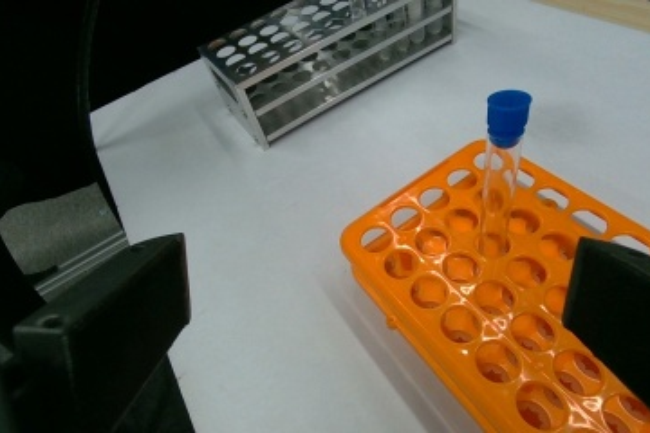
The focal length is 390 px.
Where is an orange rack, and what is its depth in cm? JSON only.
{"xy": [472, 305], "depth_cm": 18.8}
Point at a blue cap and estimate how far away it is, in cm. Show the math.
Position in the image: (506, 101)
Edges: (510, 91), (510, 147)
Size in the image = 147 − 91 = 56 px
Actual size ≈ 2.2 cm
Distance from the camera = focal length × actual size ÷ size in the image = 390 × 2.2 ÷ 56 = 15.3 cm
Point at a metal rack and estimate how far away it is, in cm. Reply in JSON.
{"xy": [306, 56], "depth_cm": 35.8}
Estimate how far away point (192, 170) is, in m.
0.384
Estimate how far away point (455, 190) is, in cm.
23.5
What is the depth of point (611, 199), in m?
0.264
